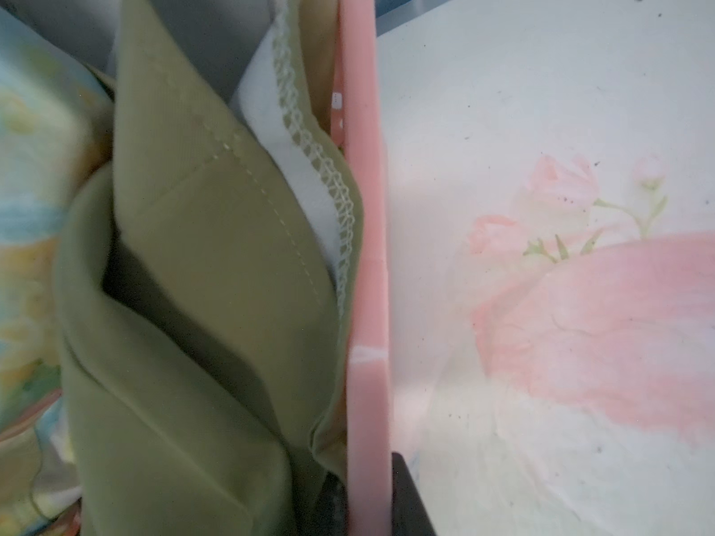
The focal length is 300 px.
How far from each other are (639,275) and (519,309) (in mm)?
50

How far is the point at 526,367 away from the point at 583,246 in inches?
2.31

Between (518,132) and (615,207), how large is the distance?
56 millimetres

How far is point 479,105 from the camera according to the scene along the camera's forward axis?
16.4cm

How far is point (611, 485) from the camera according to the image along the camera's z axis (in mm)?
116

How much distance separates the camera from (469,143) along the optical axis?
0.162 m

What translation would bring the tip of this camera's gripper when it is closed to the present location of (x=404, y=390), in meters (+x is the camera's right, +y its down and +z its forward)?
(0.022, 0.001, 0.059)

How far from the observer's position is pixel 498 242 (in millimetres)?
148

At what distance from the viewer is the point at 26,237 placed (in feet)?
0.248

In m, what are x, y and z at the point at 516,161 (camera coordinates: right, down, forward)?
(0.080, -0.049, 0.152)

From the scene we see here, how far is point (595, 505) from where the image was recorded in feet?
0.383

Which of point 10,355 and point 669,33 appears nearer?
point 10,355

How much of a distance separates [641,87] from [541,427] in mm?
153

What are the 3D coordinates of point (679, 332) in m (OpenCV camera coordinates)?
(0.134, 0.025, 0.119)

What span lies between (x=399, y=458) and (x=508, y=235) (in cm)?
11.1

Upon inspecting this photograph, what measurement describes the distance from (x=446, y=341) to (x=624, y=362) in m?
0.075

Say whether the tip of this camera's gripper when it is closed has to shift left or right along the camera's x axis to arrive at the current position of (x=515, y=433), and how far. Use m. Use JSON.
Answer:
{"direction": "right", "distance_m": 0.070}

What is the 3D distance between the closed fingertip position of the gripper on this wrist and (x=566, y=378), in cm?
10.0

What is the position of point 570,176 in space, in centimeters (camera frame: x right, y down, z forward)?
(10.1, -4.0, 14.3)

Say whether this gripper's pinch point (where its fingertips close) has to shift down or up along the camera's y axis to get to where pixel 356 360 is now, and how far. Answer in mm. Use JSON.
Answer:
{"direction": "up", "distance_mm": 37}

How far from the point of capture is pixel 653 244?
0.419ft

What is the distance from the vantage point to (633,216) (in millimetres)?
132

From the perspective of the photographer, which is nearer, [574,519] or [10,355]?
[10,355]

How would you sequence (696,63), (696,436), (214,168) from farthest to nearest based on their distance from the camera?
(696,63)
(696,436)
(214,168)

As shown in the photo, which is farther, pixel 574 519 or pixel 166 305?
pixel 574 519

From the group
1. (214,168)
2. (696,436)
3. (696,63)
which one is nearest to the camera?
(214,168)

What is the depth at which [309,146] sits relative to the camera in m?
0.071
